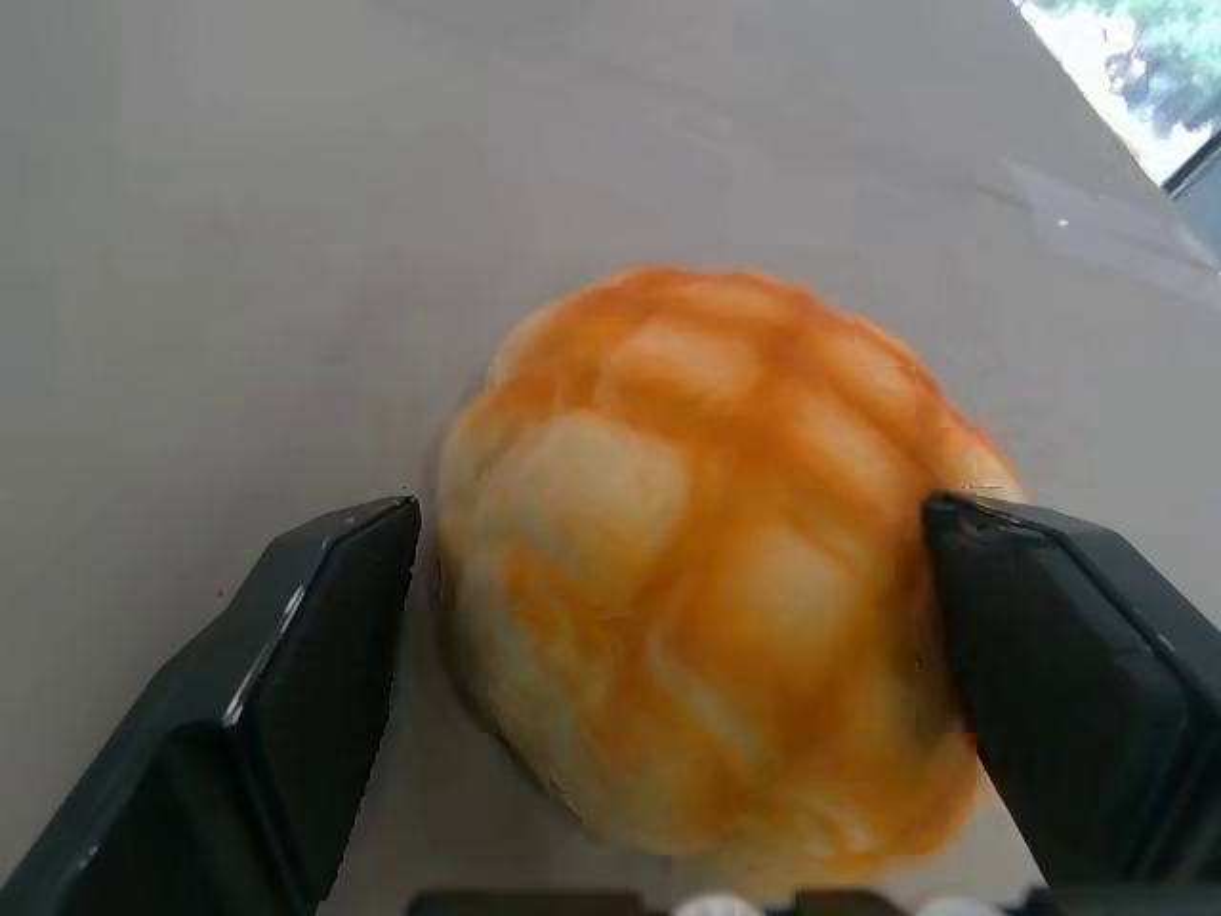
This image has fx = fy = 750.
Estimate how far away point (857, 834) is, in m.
0.08
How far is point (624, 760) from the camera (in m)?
0.07
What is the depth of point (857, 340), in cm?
10.0
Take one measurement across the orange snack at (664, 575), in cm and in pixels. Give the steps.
Actual size ~ 6.0 cm
Edges: (435, 544), (927, 611)
Apparent size = sqrt((927 - 435)**2 + (611 - 544)**2) = 497 px
